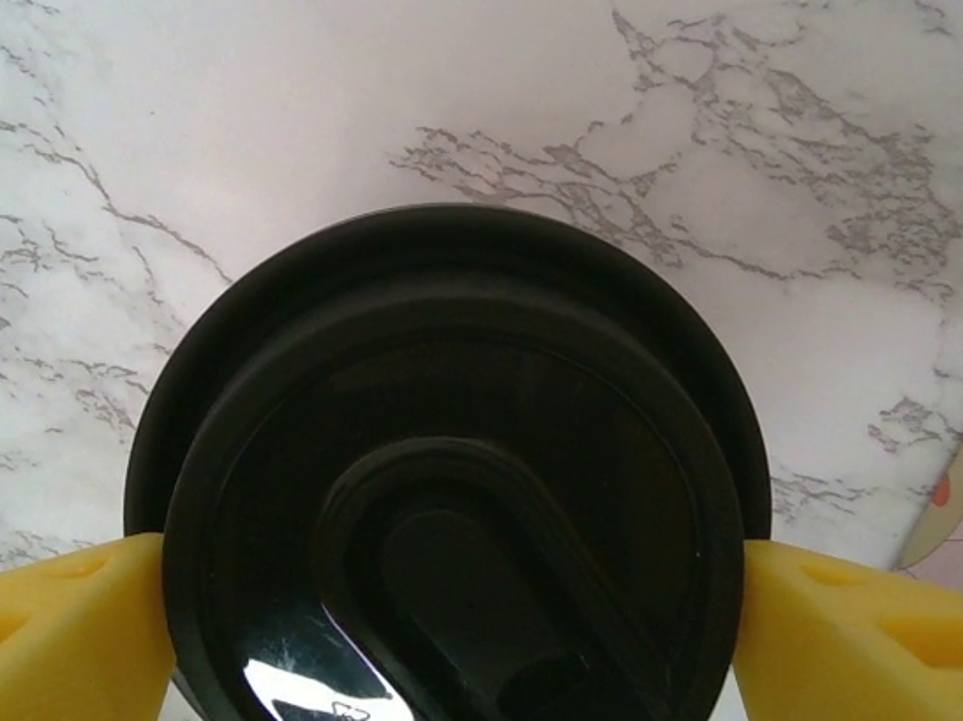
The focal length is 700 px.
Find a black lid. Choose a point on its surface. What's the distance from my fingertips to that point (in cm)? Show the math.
Where the fingertips would meet: pixel (453, 571), depth: about 9.3 cm
Black lid: pixel (443, 455), depth: about 8.1 cm
Forward = object depth - fingertip depth = 8.1 - 9.3 = -1.2 cm
Right of the fingertips: about -0.1 cm
Down from the fingertips: about -1.8 cm
Total distance = sqrt(forward^2 + right^2 + down^2) = sqrt((-1.2)^2 + (-0.1)^2 + (-1.8)^2) = 2.2 cm
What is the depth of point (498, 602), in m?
0.083
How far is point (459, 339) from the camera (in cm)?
8.2
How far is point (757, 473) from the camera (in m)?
0.095
